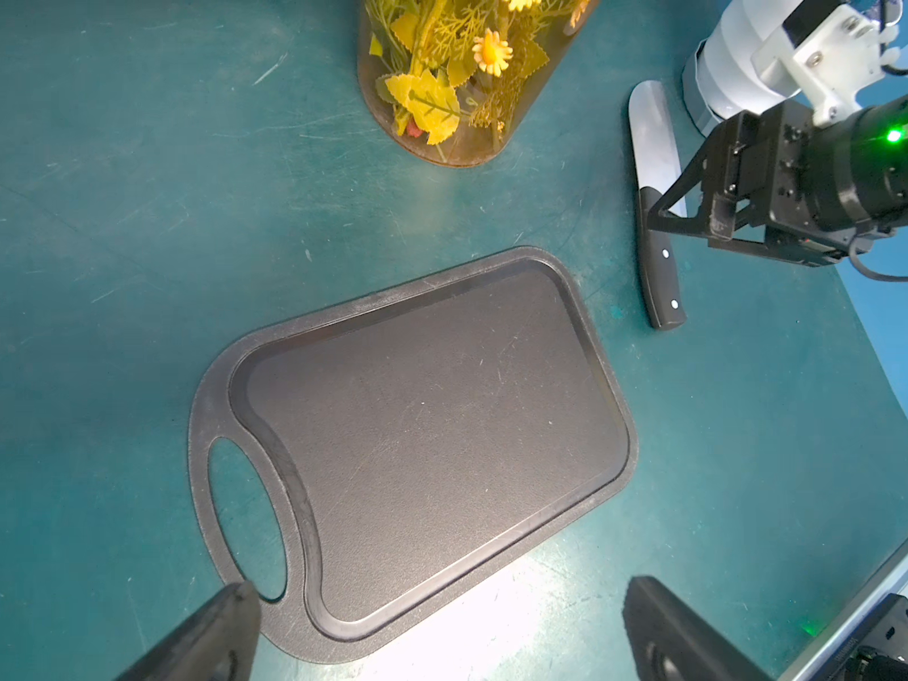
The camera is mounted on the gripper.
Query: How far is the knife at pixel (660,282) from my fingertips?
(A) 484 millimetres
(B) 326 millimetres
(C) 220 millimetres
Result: (B)
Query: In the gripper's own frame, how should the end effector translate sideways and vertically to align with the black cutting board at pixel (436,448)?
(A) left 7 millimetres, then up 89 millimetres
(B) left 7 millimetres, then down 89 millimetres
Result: (B)
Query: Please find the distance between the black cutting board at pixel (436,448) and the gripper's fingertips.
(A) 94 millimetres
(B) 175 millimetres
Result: (B)
